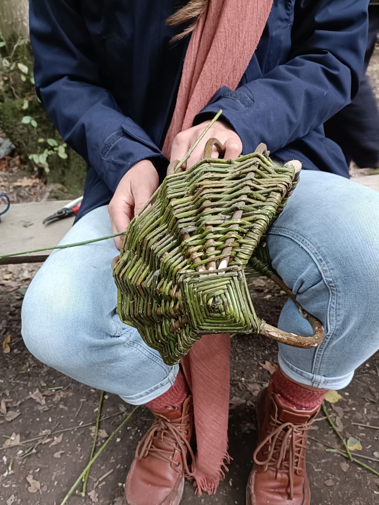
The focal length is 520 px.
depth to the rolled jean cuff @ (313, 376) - 895 millimetres
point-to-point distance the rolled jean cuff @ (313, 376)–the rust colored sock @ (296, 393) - 66 millimetres
